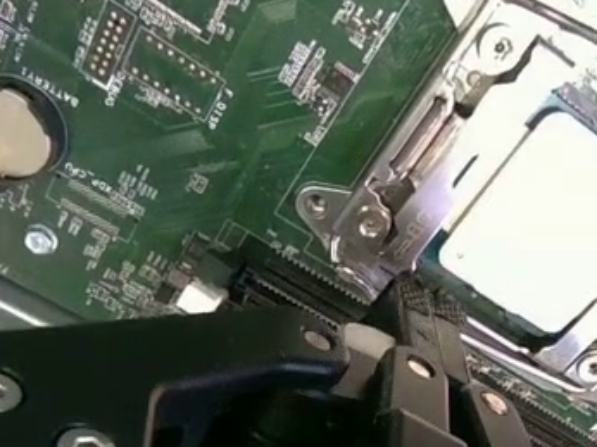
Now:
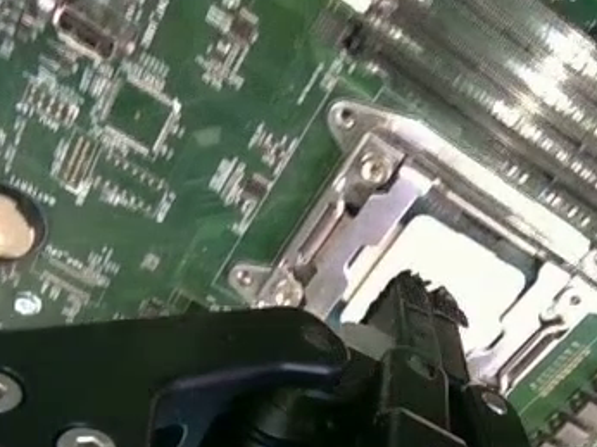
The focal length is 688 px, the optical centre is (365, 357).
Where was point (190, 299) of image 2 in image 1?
[246, 233]
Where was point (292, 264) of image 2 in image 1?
[381, 183]
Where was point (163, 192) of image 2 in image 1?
[217, 88]
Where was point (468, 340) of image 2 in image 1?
[594, 288]
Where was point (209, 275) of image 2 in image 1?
[272, 200]
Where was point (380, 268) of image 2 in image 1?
[492, 189]
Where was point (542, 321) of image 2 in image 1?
out of view
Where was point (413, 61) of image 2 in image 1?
out of view
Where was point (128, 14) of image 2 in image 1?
out of view
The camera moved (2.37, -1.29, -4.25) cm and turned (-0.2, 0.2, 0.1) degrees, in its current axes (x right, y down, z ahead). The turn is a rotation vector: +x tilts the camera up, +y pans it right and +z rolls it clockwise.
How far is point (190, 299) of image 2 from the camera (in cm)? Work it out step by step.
In image 1: (246, 233)
Lens distortion: small
With the camera's turn undone = (246, 233) rotated by (0.2, -0.2, -0.1) degrees = (243, 231)
Parallax in y = 231 - 299 = -68 px
Pixels from centre = 231 - 357 = -126 px
Depth = (focal length · move down - pixels from centre · move ahead) / parallax = (688 · (-1.29) - (-126) · (-4.25)) / (-68) = (-887.52 - 535.5) / (-68) = -1423.02 / (-68) = 20.9 cm
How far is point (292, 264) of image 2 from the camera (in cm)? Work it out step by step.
In image 1: (381, 183)
Lens distortion: small
With the camera's turn undone = (381, 183) rotated by (0.2, -0.2, -0.1) degrees = (378, 180)
Parallax in x = 378 - 292 = 86 px
Pixels from centre = 378 - 365 = 13 px
Depth = (focal length · move right - pixels from centre · move ahead) / parallax = (688 · 2.37 - 13 · (-4.25)) / 86 = (1630.56 - (-55.25)) / 86 = 1685.81 / 86 = 19.6 cm
